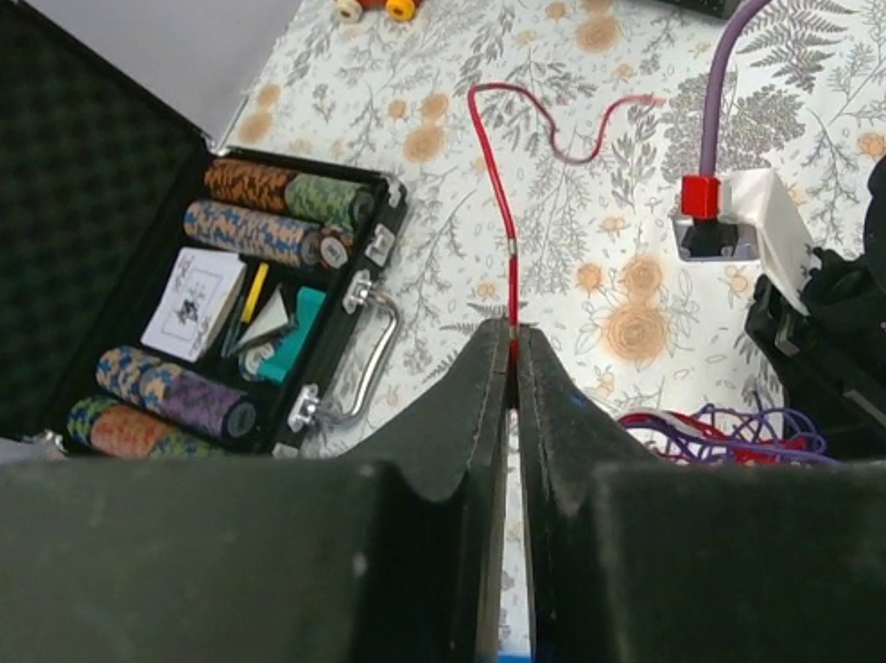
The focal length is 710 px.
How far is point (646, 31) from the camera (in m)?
0.604
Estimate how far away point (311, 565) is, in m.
0.034
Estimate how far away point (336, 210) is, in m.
0.568
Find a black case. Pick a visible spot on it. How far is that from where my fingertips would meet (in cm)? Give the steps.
Where the fingertips would meet: pixel (513, 340), depth ~ 14.9 cm
Black case: pixel (81, 167), depth ~ 57.8 cm
Forward = object depth - fingertip depth = 57.8 - 14.9 = 42.9 cm
Right of the fingertips ~ -36.3 cm
Down from the fingertips ~ -9.1 cm
Distance = sqrt(forward**2 + right**2 + down**2) = sqrt(42.9**2 + (-36.3)**2 + (-9.1)**2) = 56.9 cm
